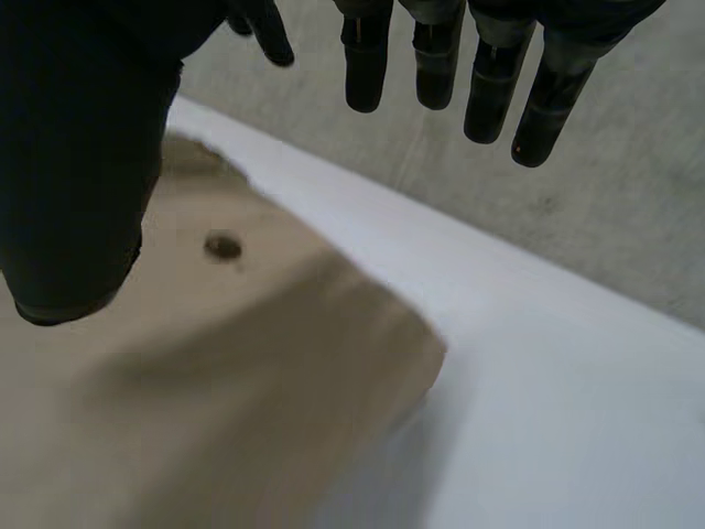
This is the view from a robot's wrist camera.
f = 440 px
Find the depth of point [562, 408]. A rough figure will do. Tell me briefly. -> Its depth is about 32 centimetres.
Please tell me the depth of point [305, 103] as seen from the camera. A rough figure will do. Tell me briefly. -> Maybe 71 centimetres.
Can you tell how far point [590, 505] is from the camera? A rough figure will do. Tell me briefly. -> Roughly 25 centimetres.
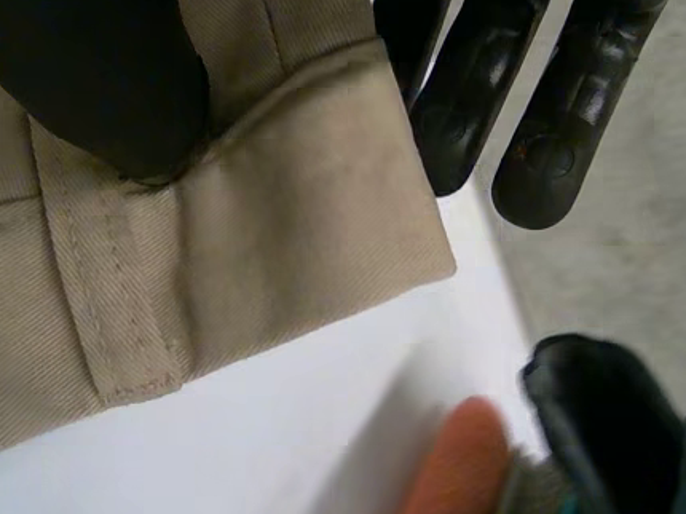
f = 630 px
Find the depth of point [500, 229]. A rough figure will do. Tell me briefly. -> Its depth is about 60 centimetres.
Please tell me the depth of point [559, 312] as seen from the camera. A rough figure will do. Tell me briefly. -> Maybe 62 centimetres.
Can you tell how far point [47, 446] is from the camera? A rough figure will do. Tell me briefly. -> Roughly 18 centimetres.
